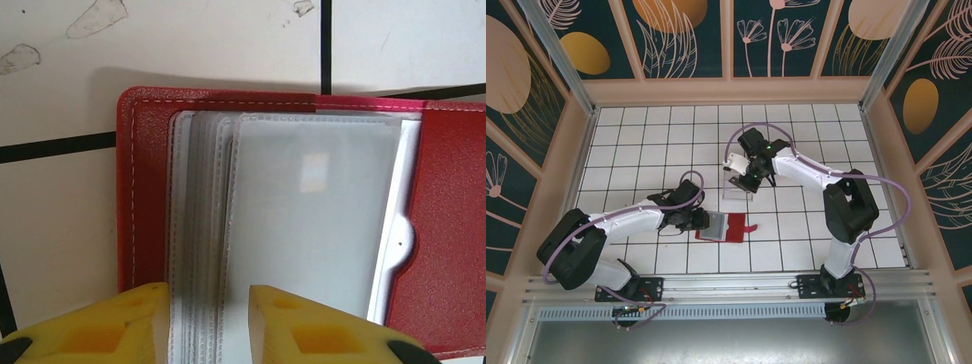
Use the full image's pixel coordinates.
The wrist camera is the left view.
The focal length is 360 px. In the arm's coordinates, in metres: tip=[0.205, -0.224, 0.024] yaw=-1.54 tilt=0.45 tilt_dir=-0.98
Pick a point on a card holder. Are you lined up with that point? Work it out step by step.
Card holder: pixel (453, 231)
Spot straight below the gripper: (209, 301)
Offset right in the image ≈ 0.101 m
Offset up in the image ≈ 0.002 m
Image right, in the arm's axes = (cos(yaw), sin(yaw)) = (cos(-1.54), sin(-1.54)) = (0.031, -1.000)
Image up, in the arm's axes = (-sin(yaw), cos(yaw)) = (1.000, 0.031)
Move = offset right * image right + offset up * image up = 0.101 * (0.031, -1.000) + 0.002 * (1.000, 0.031) = (0.005, -0.101) m
New position = tip + move = (0.205, -0.224) + (0.005, -0.101) = (0.210, -0.325) m
Length of the move = sqrt(0.005^2 + (-0.101)^2) = 0.101 m
Lined up (within 0.02 m)? 0.101 >= 0.02, so no
